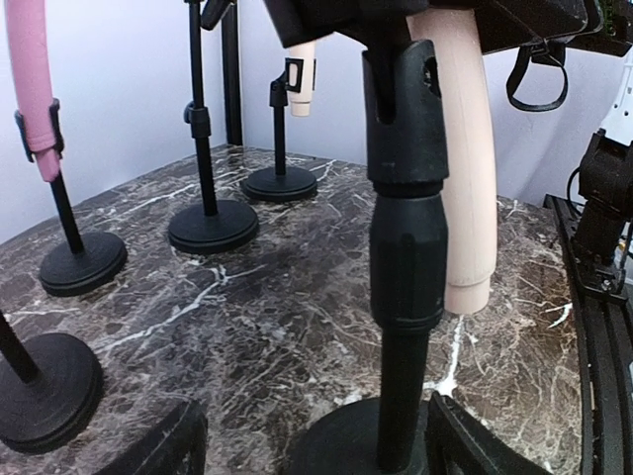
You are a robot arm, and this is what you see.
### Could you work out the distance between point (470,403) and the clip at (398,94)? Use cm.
Approximately 20.8 centimeters.

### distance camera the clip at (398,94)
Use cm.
Approximately 7.4 centimeters.

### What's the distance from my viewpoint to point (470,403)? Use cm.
Approximately 19.4 centimeters.

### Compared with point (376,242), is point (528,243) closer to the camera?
No.

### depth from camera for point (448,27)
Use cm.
Approximately 8.6 centimeters.

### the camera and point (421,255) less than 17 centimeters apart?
Yes.

